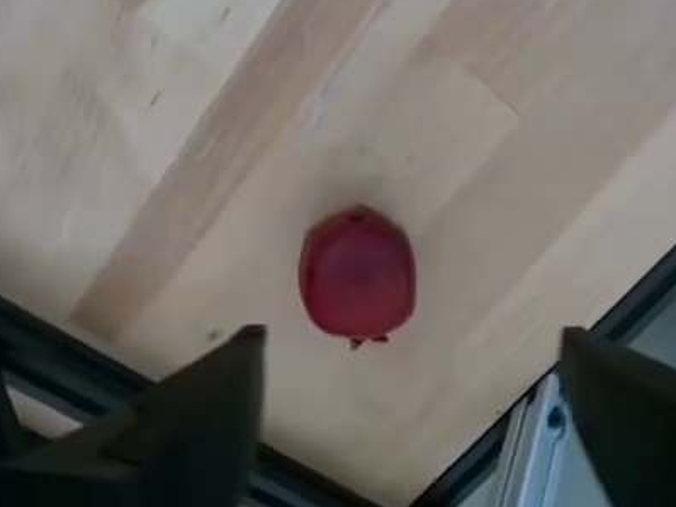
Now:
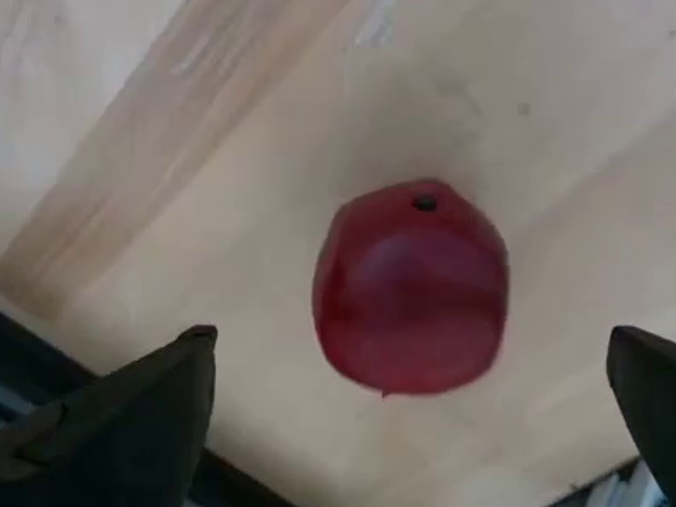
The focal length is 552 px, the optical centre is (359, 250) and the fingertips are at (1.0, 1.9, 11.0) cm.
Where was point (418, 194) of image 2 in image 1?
[351, 213]
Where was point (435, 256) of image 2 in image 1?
[365, 246]
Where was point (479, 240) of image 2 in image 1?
[391, 234]
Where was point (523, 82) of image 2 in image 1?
[407, 143]
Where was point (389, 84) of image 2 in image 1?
[328, 153]
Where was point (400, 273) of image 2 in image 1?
[347, 261]
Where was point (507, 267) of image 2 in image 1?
[409, 247]
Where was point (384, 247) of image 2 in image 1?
[336, 247]
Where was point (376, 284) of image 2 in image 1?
[334, 270]
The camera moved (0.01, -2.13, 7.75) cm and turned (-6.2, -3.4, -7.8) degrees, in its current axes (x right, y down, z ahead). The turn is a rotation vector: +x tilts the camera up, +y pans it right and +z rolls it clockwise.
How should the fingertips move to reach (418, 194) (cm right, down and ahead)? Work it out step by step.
In image 1: (351, 213)
Lens distortion: small
Corrected for the turn = (351, 213) rotated by (6.2, 3.4, 7.8) degrees = (393, 154)
Parallax in y = 154 - 194 = -40 px
Pixels from centre = 154 - 250 = -96 px
Depth = (focal length * move down - pixels from centre * move ahead) / parallax = (552 * (-2.13) - (-96) * 7.75) / (-40) = (-1175.76 - (-744)) / (-40) = -431.76 / (-40) = 10.8 cm
Right of the camera = (x - centre x) * depth / focal length = (418 - 359) * 10.8 / 552 = 1.2 cm
Down from the camera = (y - centre y) * depth / focal length = (194 - 250) * 10.8 / 552 = -1.1 cm
Offset = (right, down, depth) - fingertips = (1.2, -1.1, 10.8) - (1.0, 1.9, 11.0) = (0.2, -3.0, -0.2) cm
Between the fingers? no
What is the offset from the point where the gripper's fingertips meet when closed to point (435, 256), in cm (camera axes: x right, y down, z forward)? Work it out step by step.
In image 1: (365, 246)
Lens distortion: small
Corrected for the turn = (365, 246) rotated by (6.2, 3.4, 7.8) degrees = (402, 189)
Parallax in y = 189 - 256 = -67 px
Pixels from centre = 189 - 250 = -61 px
Depth = (focal length * move down - pixels from centre * move ahead) / parallax = (552 * (-2.13) - (-61) * 7.75) / (-67) = (-1175.76 - (-472.75)) / (-67) = -703.01 / (-67) = 10.5 cm
Right of the camera = (x - centre x) * depth / focal length = (435 - 359) * 10.5 / 552 = 1.4 cm
Down from the camera = (y - centre y) * depth / focal length = (256 - 250) * 10.5 / 552 = 0.1 cm
Offset = (right, down, depth) - fingertips = (1.4, 0.1, 10.5) - (1.0, 1.9, 11.0) = (0.4, -1.8, -0.5) cm
Between the fingers? no
